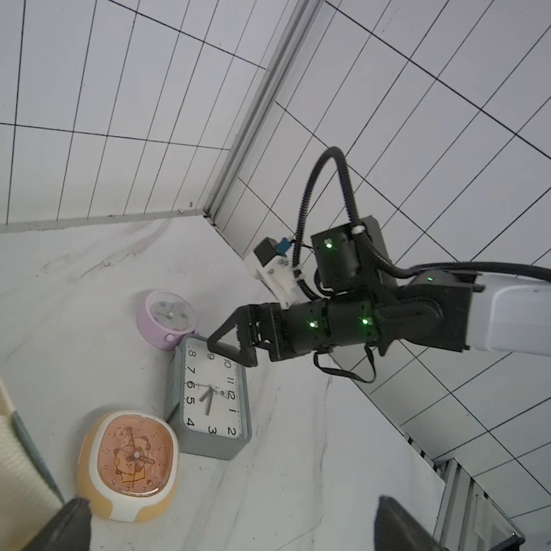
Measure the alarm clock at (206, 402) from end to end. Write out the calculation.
Actual size: about 15.0 cm
Edges: (199, 336), (212, 456)
Size in the image = sqrt((212 - 199)^2 + (456 - 336)^2) = 121 px
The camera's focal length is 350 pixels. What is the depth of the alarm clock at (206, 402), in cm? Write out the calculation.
Depth = focal length * actual size / size in the image = 350 * 15.0 / 121 = 43.4 cm
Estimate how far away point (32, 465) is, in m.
0.107
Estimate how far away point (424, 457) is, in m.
0.685
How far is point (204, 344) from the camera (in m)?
0.495
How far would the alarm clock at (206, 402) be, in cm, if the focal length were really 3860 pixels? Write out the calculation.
Depth = focal length * actual size / size in the image = 3860 * 15.0 / 121 = 478.5 cm
